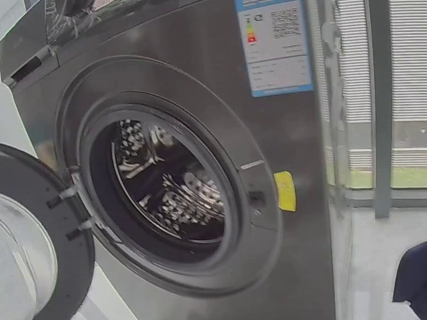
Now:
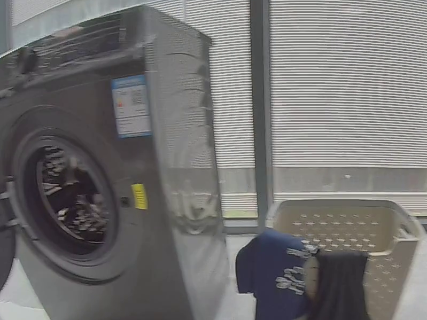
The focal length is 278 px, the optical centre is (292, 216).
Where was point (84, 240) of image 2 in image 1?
[186, 238]
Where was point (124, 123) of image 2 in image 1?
[262, 71]
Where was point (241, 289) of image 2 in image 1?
[398, 297]
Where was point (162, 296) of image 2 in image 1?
[299, 314]
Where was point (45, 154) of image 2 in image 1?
[118, 131]
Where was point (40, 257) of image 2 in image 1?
[131, 266]
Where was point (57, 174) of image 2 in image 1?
[135, 154]
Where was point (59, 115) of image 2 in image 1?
[137, 69]
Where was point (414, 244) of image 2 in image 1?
out of view
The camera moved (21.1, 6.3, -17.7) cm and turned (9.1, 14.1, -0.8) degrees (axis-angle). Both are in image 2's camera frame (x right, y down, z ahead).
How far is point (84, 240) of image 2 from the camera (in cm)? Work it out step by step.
Same point in image 1: (186, 238)
Lens distortion: too large to triangulate
Depth ≈ 67.0 cm
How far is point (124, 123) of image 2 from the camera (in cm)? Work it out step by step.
Same point in image 1: (262, 71)
Lens distortion: too large to triangulate
Depth ≈ 45.5 cm
